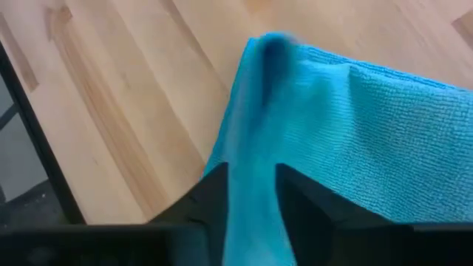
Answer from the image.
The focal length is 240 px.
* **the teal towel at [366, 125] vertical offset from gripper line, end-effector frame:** up by 1.2 cm
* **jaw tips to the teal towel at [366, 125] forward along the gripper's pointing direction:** 3.2 cm
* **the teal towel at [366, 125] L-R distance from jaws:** right by 6.3 cm
